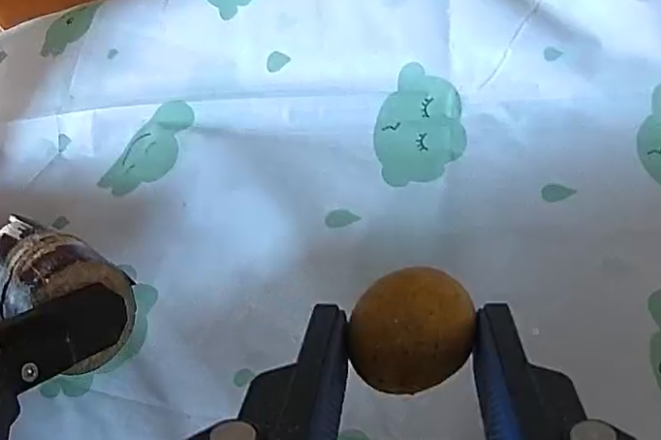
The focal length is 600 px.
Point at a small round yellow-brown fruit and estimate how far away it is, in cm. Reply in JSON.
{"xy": [411, 322], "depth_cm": 11.0}
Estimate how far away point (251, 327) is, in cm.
19.7
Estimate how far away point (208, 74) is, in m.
0.314
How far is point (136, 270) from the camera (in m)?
0.229
